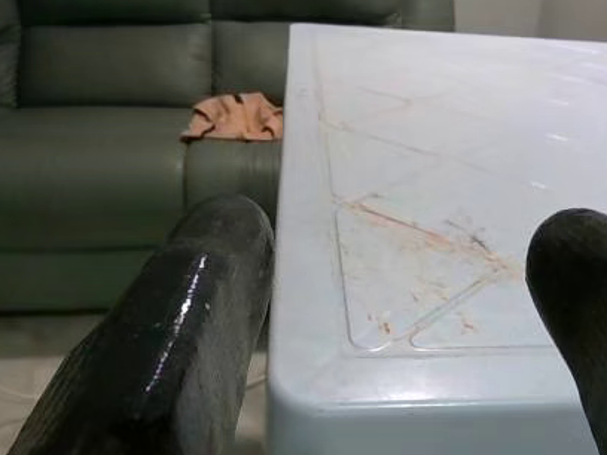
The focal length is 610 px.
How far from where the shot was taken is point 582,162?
45.8 centimetres

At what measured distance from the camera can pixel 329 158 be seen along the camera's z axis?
0.459 meters

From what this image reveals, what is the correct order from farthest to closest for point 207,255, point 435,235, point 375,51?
point 375,51 > point 435,235 > point 207,255

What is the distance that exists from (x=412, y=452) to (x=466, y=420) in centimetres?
2.5

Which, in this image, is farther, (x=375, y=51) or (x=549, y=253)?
(x=375, y=51)

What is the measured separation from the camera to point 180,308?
0.069 metres

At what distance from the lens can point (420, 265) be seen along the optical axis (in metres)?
0.329

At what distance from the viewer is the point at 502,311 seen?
293 millimetres

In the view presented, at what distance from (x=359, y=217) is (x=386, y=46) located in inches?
20.26

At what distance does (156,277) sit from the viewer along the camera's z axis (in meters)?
0.075

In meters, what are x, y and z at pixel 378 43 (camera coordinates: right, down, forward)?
(0.106, -0.260, 0.831)

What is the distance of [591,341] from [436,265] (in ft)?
0.818

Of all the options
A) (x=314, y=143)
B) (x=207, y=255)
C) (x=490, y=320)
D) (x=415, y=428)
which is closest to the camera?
(x=207, y=255)

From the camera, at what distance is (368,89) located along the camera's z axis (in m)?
0.630

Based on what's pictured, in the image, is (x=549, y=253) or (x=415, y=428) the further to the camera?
(x=415, y=428)

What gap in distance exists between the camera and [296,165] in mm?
447

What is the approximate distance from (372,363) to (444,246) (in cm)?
11.0

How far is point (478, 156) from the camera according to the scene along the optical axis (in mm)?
467

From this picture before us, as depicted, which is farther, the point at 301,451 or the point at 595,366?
the point at 301,451

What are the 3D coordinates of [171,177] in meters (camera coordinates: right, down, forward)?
(-0.245, -0.095, 1.153)

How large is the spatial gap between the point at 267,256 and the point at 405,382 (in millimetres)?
169

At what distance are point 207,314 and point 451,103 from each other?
0.565 m

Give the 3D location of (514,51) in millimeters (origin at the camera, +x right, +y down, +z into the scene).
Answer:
(300, -251, 820)
